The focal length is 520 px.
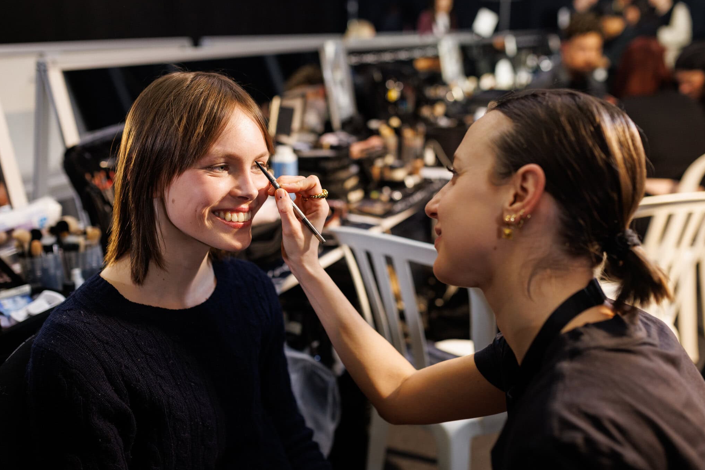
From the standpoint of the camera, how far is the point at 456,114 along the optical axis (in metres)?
3.45

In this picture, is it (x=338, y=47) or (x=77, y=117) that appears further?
(x=338, y=47)

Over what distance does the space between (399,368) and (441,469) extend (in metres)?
0.58

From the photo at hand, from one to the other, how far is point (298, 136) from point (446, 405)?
1909 mm

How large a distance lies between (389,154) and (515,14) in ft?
21.3

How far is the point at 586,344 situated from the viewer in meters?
0.67

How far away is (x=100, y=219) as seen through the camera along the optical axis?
149 centimetres

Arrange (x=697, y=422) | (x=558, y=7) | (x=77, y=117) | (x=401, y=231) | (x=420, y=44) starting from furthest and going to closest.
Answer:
(x=558, y=7) > (x=420, y=44) > (x=401, y=231) > (x=77, y=117) > (x=697, y=422)

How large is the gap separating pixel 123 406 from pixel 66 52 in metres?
1.41

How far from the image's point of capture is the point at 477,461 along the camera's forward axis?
192cm

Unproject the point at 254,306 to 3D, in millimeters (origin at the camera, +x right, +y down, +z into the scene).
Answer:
(-208, 151, 1096)

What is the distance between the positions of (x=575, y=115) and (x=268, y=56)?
7.30ft

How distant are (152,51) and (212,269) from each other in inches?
51.8

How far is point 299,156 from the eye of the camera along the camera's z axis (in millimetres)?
2195

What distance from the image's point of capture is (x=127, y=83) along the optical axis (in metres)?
2.13

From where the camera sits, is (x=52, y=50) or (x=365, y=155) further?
(x=365, y=155)

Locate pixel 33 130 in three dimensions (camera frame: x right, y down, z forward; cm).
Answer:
(-115, -38, 188)

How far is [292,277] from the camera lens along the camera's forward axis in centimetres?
158

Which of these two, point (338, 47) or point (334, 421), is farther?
point (338, 47)

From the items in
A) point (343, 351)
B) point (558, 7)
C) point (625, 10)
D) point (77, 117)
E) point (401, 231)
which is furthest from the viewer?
point (558, 7)

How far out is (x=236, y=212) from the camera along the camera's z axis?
0.93m

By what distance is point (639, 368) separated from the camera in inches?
25.7

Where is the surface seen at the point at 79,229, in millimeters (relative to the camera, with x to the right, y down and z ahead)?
(-747, -16, 1422)
